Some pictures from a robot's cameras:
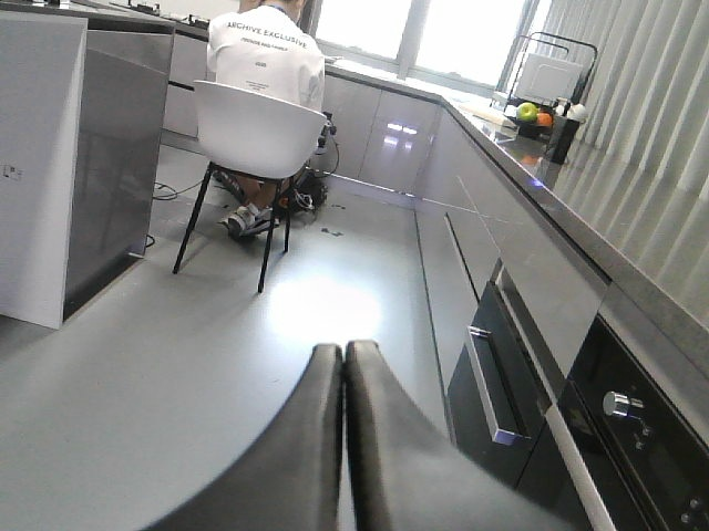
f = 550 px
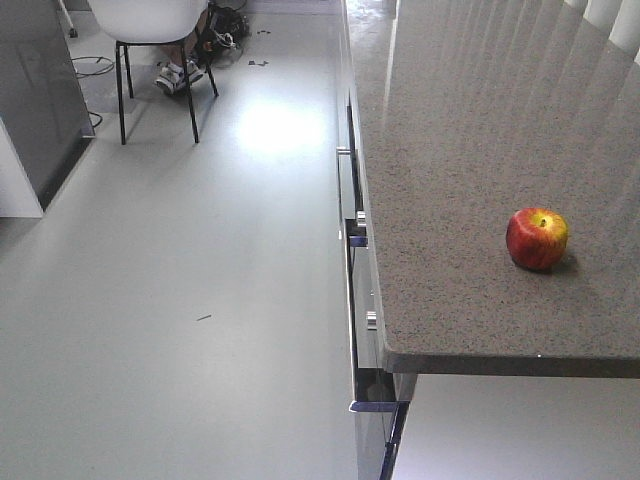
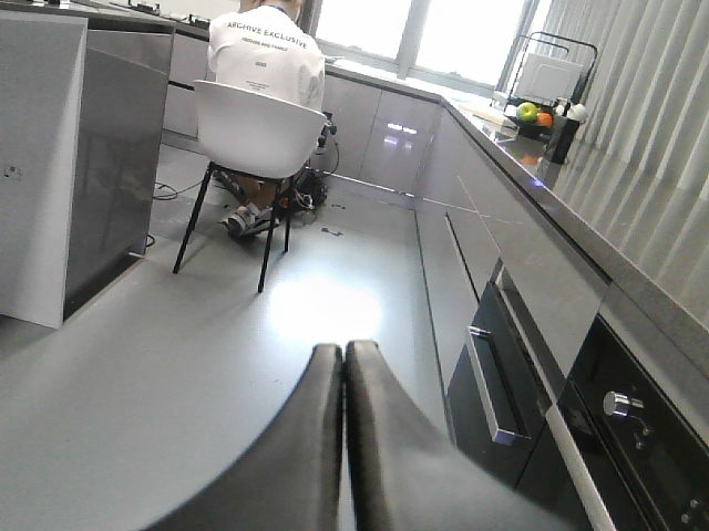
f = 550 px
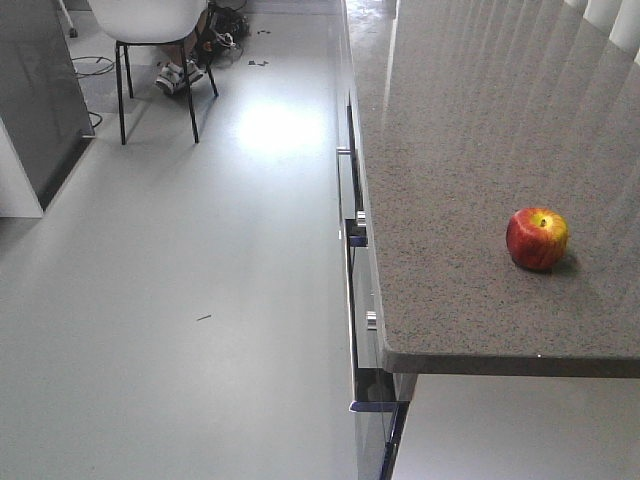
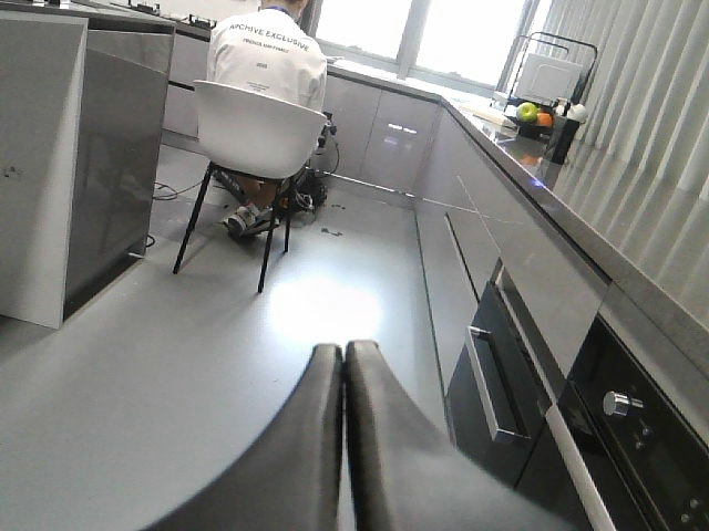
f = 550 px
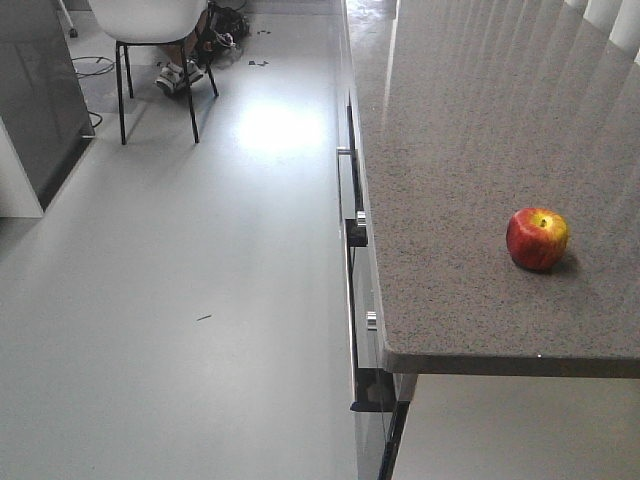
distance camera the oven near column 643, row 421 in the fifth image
Estimated at 0.68 m.
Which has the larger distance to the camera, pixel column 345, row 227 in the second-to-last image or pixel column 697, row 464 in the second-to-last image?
Looks like pixel column 345, row 227 in the second-to-last image.
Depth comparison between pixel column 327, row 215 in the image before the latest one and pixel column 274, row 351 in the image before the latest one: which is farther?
That would be pixel column 327, row 215 in the image before the latest one.
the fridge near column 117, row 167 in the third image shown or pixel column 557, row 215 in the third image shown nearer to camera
Pixel column 557, row 215 in the third image shown, I think.
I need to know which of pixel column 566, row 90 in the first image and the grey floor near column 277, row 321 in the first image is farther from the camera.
The farther one is pixel column 566, row 90 in the first image.
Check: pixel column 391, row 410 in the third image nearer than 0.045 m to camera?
no
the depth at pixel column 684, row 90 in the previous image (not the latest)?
1.99 m.
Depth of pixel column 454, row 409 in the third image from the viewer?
1.55 m or so.
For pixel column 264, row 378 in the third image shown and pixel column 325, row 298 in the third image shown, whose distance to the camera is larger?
The more distant is pixel column 325, row 298 in the third image shown.
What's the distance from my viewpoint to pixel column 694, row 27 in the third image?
Its depth is about 1.96 m.
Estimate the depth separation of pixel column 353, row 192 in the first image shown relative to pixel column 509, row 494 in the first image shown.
Pixel column 353, row 192 in the first image shown is 4.04 m farther back.
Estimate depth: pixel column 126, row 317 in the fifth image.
Looks like 1.84 m.
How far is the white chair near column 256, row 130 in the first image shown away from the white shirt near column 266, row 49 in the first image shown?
Looks like 0.29 m.
